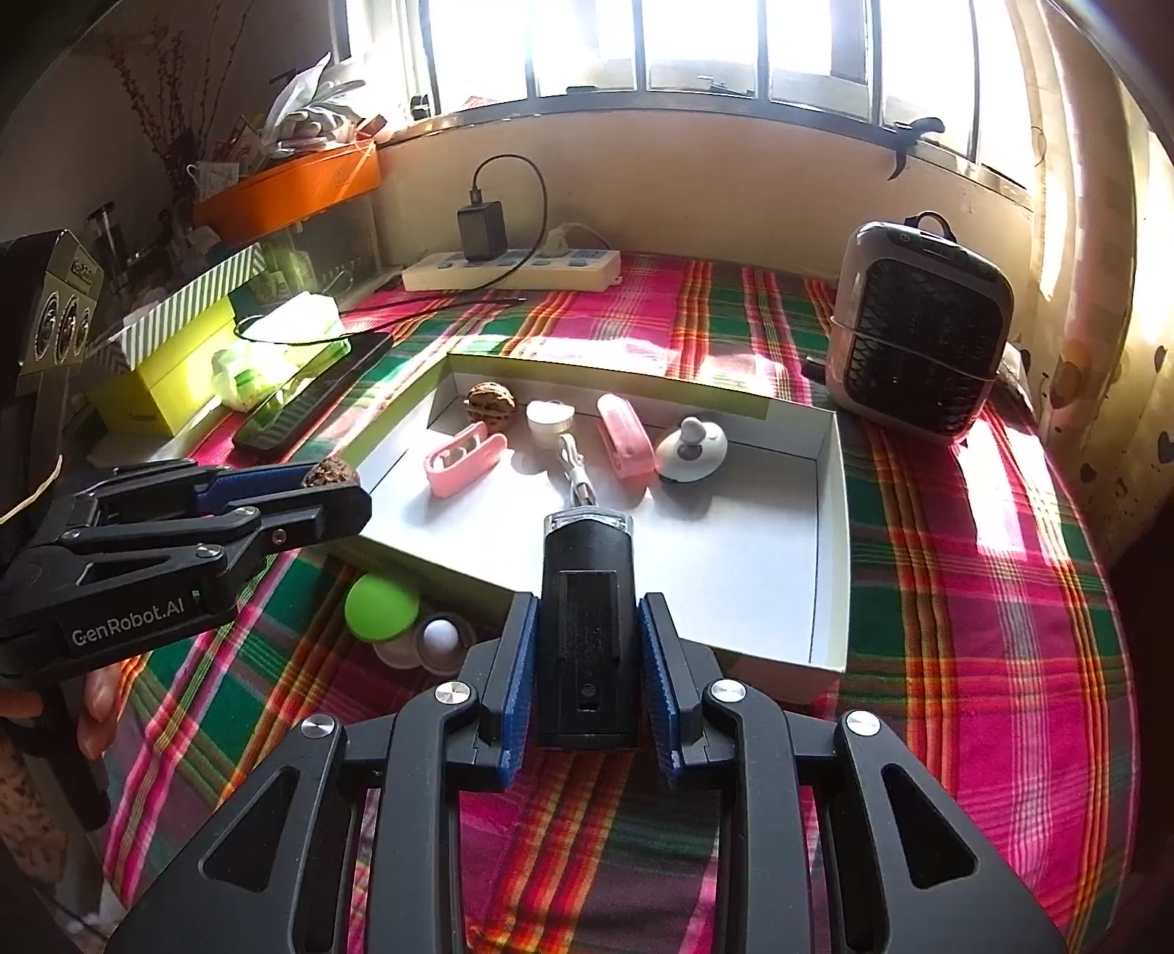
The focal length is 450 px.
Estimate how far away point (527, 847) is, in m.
0.119
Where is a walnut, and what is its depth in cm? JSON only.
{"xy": [486, 402], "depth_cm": 25.4}
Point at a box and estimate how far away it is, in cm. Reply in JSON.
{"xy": [743, 551], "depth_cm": 19.8}
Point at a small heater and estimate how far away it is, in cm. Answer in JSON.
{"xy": [923, 310], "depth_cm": 18.8}
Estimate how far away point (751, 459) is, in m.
0.239
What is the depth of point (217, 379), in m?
0.305
